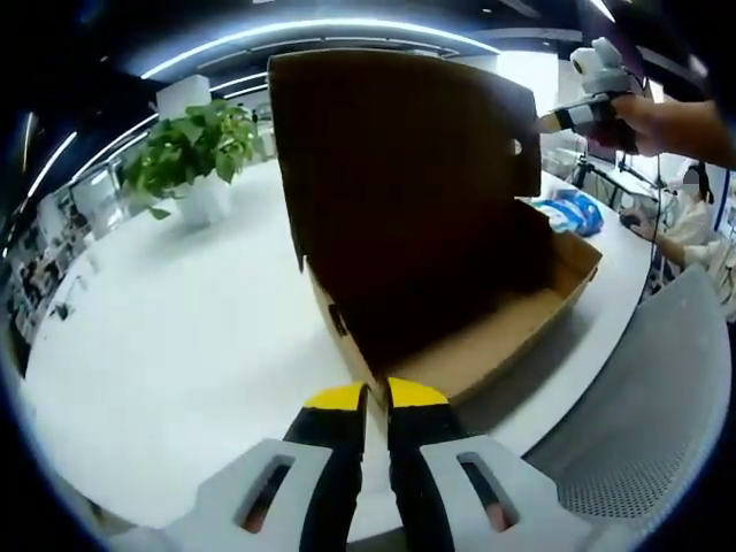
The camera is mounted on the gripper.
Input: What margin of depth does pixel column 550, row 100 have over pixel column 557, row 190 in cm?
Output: approximately 237cm
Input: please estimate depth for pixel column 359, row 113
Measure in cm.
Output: approximately 17cm
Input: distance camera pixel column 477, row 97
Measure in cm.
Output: approximately 18cm
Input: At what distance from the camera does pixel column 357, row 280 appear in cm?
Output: approximately 25cm
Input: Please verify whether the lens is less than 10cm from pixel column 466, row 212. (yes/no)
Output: no
